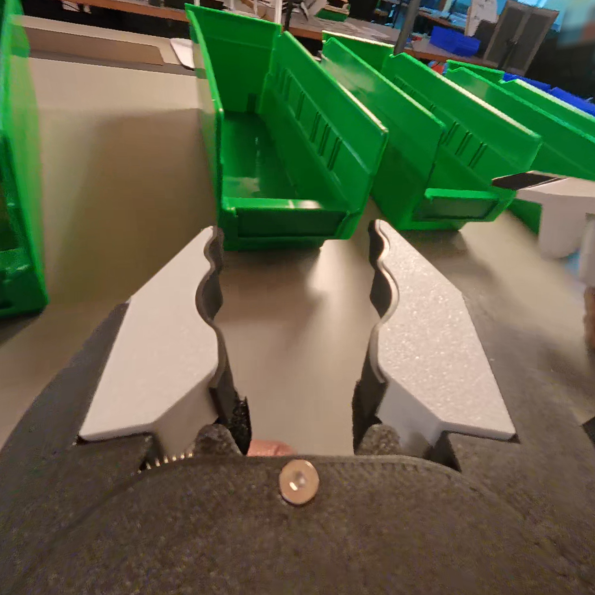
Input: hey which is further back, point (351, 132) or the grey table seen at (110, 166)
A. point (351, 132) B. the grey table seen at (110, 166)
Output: B. the grey table seen at (110, 166)
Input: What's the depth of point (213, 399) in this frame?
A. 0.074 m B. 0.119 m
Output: A. 0.074 m
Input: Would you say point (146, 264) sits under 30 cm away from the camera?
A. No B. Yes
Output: B. Yes
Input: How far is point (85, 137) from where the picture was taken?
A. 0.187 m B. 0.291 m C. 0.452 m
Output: B. 0.291 m
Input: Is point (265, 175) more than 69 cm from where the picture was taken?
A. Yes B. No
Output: B. No
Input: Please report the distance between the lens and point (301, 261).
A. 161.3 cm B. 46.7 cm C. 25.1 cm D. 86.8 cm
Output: C. 25.1 cm
